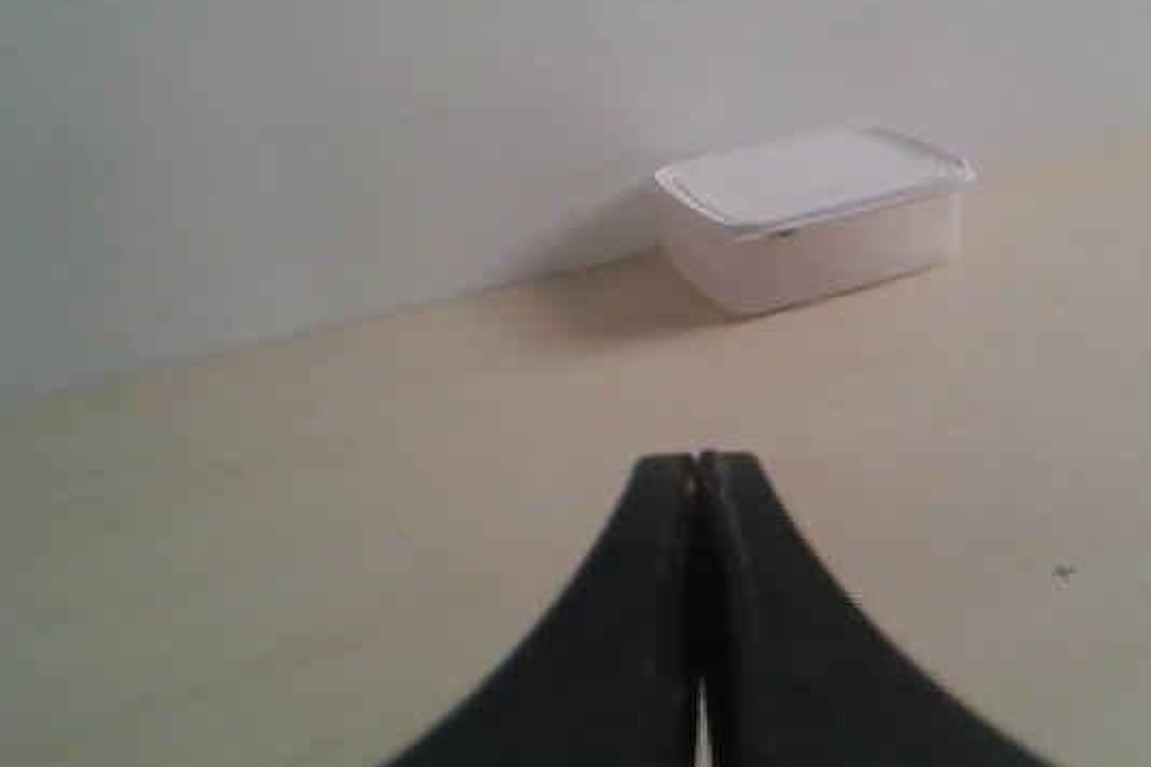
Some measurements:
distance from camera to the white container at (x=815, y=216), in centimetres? Approximately 61.9 cm.
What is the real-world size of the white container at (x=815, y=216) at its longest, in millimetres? Looks like 196 mm.
